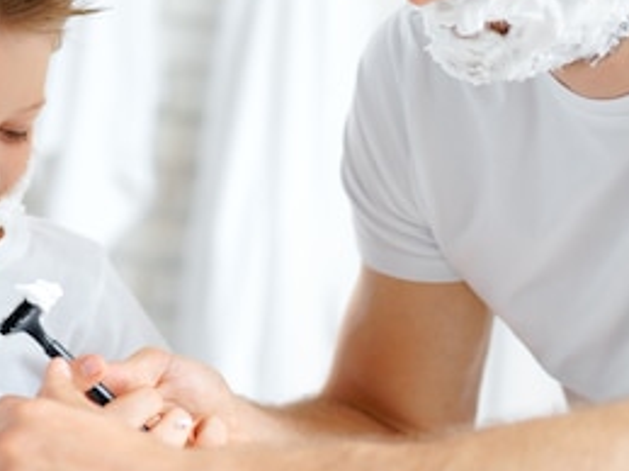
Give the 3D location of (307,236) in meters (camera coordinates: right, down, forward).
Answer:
(-0.01, 0.00, 2.76)

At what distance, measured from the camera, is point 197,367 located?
1.35 metres

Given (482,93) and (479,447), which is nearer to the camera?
(479,447)

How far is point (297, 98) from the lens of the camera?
2.75 metres

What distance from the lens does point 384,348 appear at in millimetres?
1615

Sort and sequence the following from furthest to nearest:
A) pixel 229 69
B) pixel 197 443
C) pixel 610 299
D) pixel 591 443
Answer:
1. pixel 229 69
2. pixel 610 299
3. pixel 197 443
4. pixel 591 443

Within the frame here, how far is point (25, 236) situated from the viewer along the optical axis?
153 cm

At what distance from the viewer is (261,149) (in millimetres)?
2777

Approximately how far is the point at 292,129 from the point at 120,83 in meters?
0.29

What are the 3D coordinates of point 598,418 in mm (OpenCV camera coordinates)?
(145, 94, 957)

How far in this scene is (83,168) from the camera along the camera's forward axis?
2805mm

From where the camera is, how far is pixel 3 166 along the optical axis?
1.43 m

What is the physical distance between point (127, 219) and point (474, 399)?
1265 mm

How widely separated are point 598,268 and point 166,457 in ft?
1.85

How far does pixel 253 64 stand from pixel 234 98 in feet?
0.20

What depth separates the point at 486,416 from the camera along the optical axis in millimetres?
2676

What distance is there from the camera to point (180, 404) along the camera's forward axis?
4.35 feet

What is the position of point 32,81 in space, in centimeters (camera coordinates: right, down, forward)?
(-22, -12, 142)

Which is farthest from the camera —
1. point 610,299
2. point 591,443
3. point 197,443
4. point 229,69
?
point 229,69

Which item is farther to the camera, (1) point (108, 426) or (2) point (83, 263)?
(2) point (83, 263)

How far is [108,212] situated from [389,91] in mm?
1353

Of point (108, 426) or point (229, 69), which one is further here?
point (229, 69)

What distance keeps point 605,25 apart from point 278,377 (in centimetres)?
149
